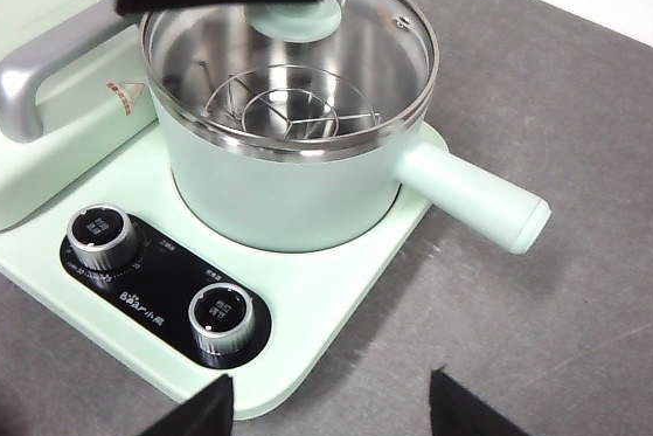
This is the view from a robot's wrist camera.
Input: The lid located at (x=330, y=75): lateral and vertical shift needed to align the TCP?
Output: Correction is 1 mm left and 62 mm up.
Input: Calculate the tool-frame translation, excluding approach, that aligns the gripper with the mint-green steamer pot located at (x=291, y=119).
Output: Go 26 mm left and 35 mm up.
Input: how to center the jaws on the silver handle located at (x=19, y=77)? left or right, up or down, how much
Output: 165 mm left and 63 mm up, roughly.
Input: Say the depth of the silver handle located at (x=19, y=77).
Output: That's 280 mm.
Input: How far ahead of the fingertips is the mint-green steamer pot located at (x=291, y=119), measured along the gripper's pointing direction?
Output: About 248 mm, forward only.
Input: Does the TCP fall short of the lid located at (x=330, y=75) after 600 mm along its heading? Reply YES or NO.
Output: NO
